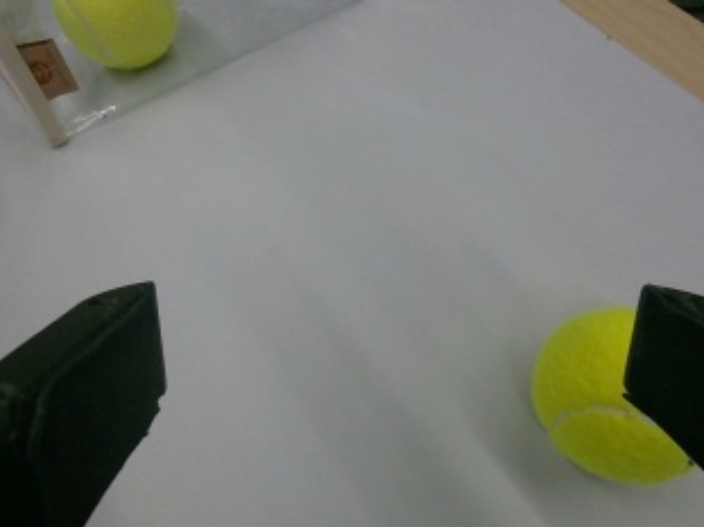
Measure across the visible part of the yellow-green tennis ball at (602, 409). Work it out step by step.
True size ≈ 5.9 cm
Edges: (570, 321), (630, 482)
Size in the image = sqrt((630 - 570)^2 + (482 - 321)^2) = 172 px
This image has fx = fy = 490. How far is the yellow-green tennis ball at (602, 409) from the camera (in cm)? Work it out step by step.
Depth = focal length * true size / size in the image = 490 * 5.9 / 172 = 16.8 cm
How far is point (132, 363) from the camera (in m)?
0.078
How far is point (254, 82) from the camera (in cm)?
31.2
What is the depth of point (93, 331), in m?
0.071
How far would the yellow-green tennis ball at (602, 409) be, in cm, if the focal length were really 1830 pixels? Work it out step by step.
Depth = focal length * true size / size in the image = 1830 * 5.9 / 172 = 62.8 cm
